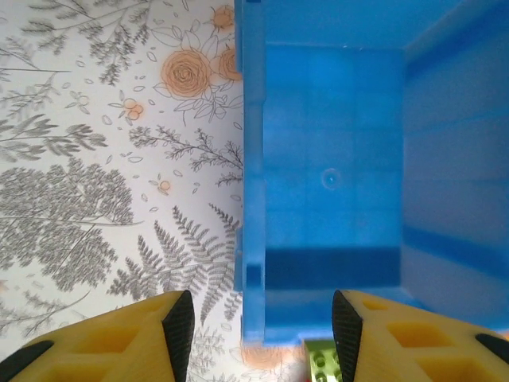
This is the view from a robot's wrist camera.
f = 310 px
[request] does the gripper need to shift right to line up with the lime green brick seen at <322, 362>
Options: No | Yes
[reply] Yes
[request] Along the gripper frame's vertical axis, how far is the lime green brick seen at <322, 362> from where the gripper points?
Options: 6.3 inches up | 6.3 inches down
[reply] 6.3 inches down
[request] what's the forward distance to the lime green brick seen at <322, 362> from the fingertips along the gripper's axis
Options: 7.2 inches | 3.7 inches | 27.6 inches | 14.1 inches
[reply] 3.7 inches
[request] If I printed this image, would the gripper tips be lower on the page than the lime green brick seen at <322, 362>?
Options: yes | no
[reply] no
